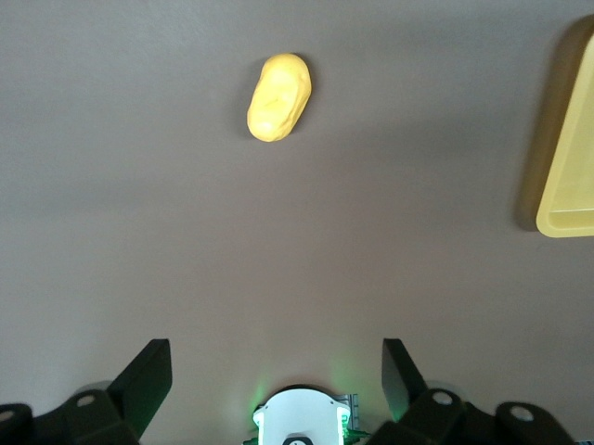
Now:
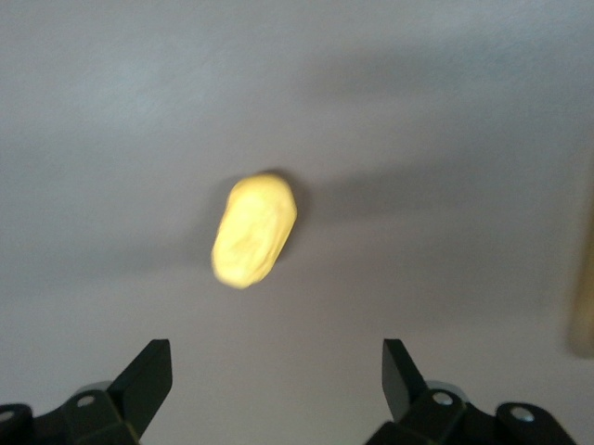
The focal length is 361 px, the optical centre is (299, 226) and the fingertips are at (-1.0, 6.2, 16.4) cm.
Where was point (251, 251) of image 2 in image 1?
[278, 110]
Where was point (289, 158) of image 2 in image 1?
[306, 44]
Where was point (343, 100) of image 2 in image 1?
out of view
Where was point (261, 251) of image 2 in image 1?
[285, 111]
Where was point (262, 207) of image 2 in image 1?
[287, 75]
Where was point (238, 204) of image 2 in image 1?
[270, 73]
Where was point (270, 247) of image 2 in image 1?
[291, 108]
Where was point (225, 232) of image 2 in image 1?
[258, 94]
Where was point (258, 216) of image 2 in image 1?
[285, 82]
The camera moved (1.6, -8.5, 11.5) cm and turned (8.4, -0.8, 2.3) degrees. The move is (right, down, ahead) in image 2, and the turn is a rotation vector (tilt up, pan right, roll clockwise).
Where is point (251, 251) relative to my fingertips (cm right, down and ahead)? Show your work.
Match in image 1: (278, 110)
Lens distortion: small
With the camera's turn undone = (278, 110) rotated by (-8.4, 0.8, -2.3) degrees = (280, 167)
Disparity in y = 167 - 251 = -84 px
Pixels from centre = 167 - 226 = -59 px
Depth = (focal length * move down - pixels from centre * move ahead) / disparity = (361 * (-8.5) - (-59) * 11.5) / (-84) = (-3068.5 - (-678.5)) / (-84) = -2390 / (-84) = 28.5 cm
Right of the camera = (x - centre x) * depth / focal length = (251 - 299) * 28.5 / 361 = -3.8 cm
Down from the camera = (y - centre y) * depth / focal length = (251 - 226) * 28.5 / 361 = 2.0 cm
From the fingertips = (right, down, depth) - fingertips = (-3.8, 2.0, 28.5) - (-1.0, 6.2, 16.4) = (-2.8, -4.2, 12.1) cm
Would the fingertips close on that exact spot? no
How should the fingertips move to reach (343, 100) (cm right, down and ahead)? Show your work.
Match in image 1: out of view, so can't triangulate
Depth ~ 28.5 cm
Right of the camera = (x - centre x) * depth / focal length = (343 - 299) * 28.5 / 361 = 3.5 cm
Down from the camera = (y - centre y) * depth / focal length = (100 - 226) * 28.5 / 361 = -9.9 cm
From the fingertips = (right, down, depth) - fingertips = (3.5, -9.9, 28.5) - (-1.0, 6.2, 16.4) = (4.5, -16.1, 12.1) cm
Would the fingertips close on that exact spot? no
